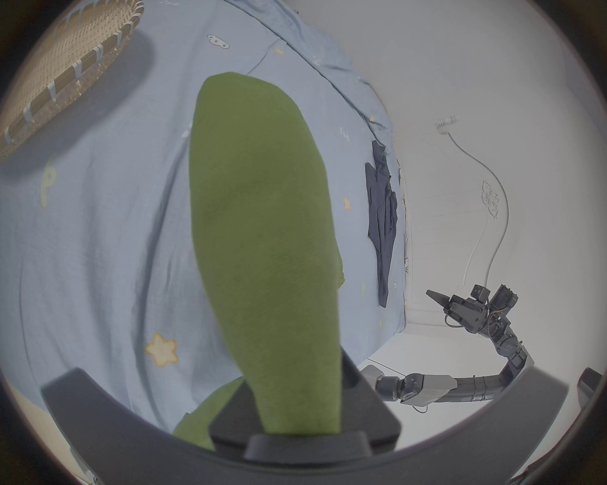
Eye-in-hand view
[request] If you stretched a string from the surface at column 352, row 283 straight to the surface at column 442, row 263, how long would it be? Answer in a sentence.
[reply] I'd say 705 mm.
[request] Please report the distance between the lens and the surface at column 366, row 172. Tell me briefly.
[reply] Somewhere near 530 mm.
[request] what is the distance from camera to the surface at column 378, row 194 minus the distance to the surface at column 181, row 227
Tell me briefly.
[reply] Around 421 mm, I think.
[request] i need the depth for the surface at column 376, row 307
Tell me briefly.
[reply] Looks like 500 mm.
